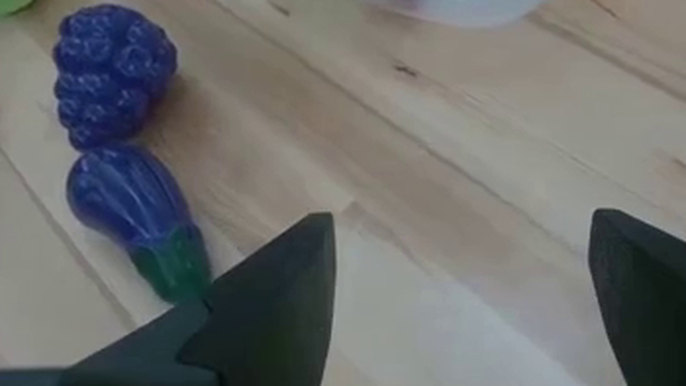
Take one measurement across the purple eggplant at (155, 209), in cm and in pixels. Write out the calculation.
Real size ≈ 2.8 cm
Endpoints: (122, 246), (177, 187)
Size in pixels = sqrt((177 - 122)^2 + (246 - 187)^2) = 81 px
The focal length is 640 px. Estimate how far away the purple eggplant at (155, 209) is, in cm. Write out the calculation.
Distance = focal length * real size / size in pixels = 640 * 2.8 / 81 = 22.1 cm
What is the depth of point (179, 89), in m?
0.30
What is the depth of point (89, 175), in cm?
23.8
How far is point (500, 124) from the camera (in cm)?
25.8
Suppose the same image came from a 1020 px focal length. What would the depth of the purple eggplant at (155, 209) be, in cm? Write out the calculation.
Distance = focal length * real size / size in pixels = 1020 * 2.8 / 81 = 35.3 cm
